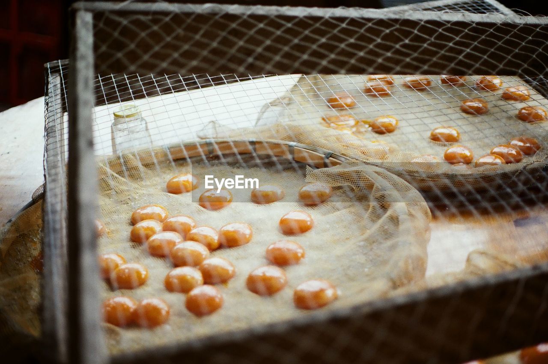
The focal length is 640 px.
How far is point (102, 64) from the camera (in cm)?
56.0
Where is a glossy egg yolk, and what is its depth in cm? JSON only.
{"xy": [314, 294], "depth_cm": 61.2}
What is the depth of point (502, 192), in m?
0.756
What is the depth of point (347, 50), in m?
0.616
